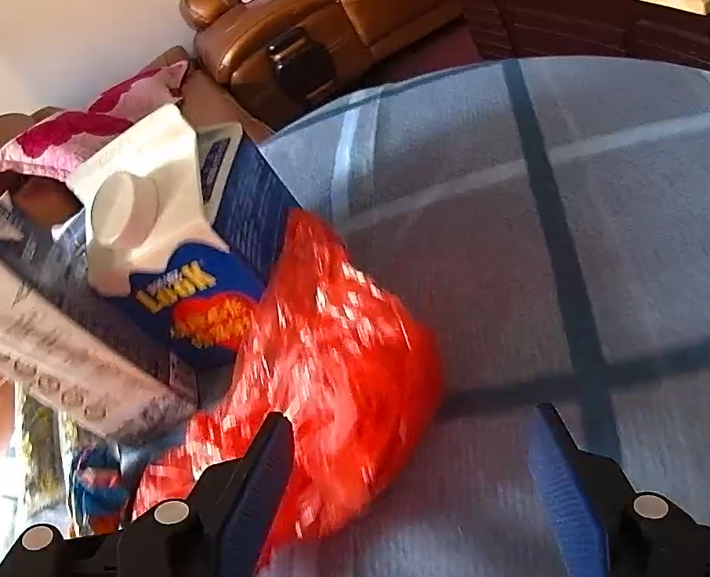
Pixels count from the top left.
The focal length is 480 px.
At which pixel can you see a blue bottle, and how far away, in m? The camera can't see the blue bottle from here.
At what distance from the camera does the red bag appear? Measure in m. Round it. About 0.14 m
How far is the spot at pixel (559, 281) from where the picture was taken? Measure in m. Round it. About 0.17 m
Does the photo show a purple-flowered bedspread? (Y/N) N
